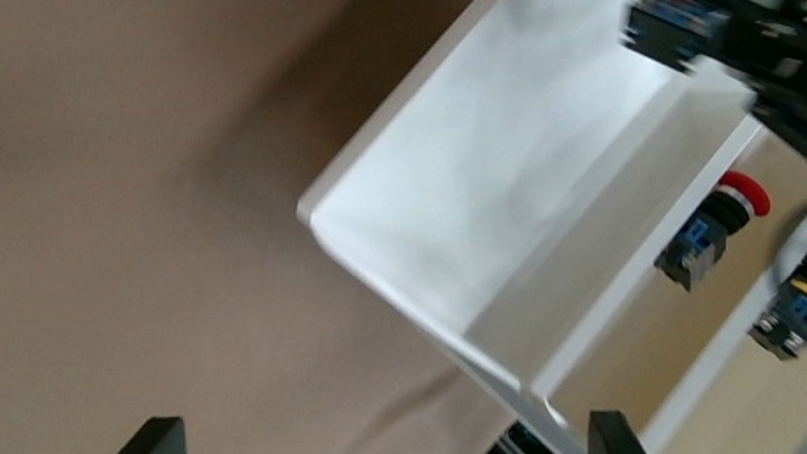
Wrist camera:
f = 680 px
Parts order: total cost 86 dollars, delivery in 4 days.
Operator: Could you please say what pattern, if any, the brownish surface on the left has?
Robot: Plain, with no obvious pattern
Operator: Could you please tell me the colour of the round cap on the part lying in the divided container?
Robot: The round cap is red.
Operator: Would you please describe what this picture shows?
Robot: A white container with dividers sits on a plain brownish surface, with an empty compartment and some dark switch-like parts, one of them with a red round cap, in or above the others.
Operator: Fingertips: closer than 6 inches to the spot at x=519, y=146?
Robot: No.
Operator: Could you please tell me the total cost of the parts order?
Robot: The total cost of the parts order is 86 dollars.
